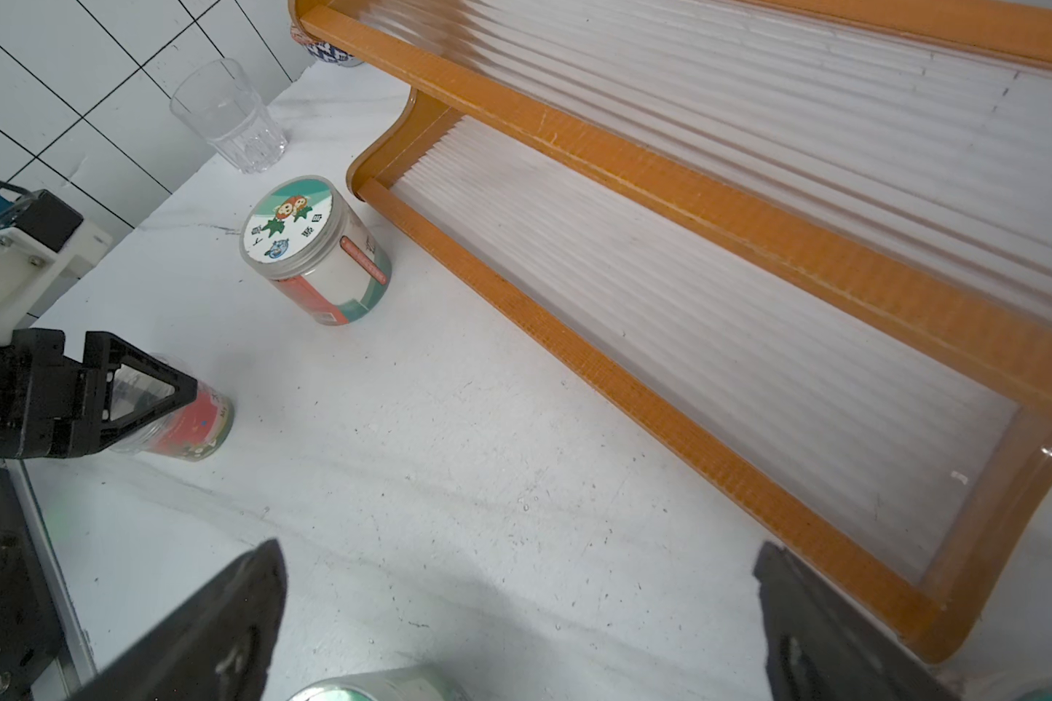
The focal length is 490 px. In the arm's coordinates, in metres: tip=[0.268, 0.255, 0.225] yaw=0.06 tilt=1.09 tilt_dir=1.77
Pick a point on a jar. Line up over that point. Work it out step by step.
Jar: pixel (310, 245)
Spot straight below the gripper: (613, 632)
Error right in the image ~ -0.187 m
Error up in the image ~ 0.216 m
Image right, in the arm's axes = (cos(yaw), sin(yaw)) = (cos(0.06), sin(0.06)) = (0.998, 0.060)
Image up, in the arm's axes = (-sin(yaw), cos(yaw)) = (-0.060, 0.998)
Move = error right * image right + error up * image up = -0.187 * (0.998, 0.060) + 0.216 * (-0.060, 0.998) = (-0.200, 0.204) m
Goal = tip + move = (0.268, 0.255) + (-0.200, 0.204) = (0.068, 0.459) m
Length of the move = sqrt((-0.200)**2 + 0.204**2) = 0.286 m
Lined up to begin with (within 0.02 m)? 0.286 >= 0.02, so no
